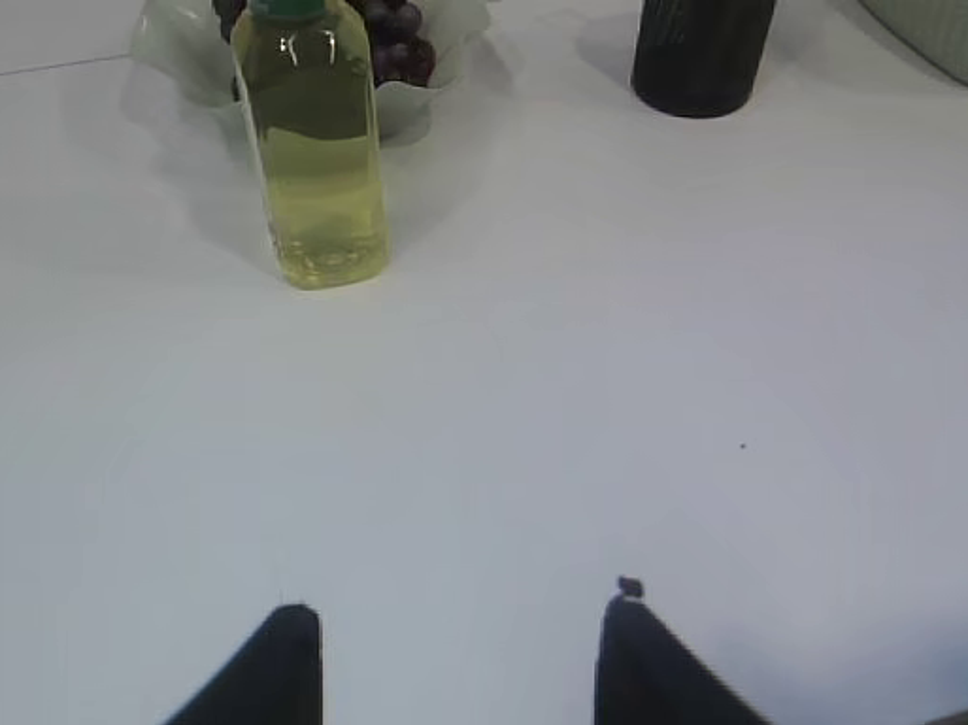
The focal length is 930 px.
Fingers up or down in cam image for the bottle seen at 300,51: up
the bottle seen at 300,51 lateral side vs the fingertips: left
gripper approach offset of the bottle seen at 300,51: 33.6 cm
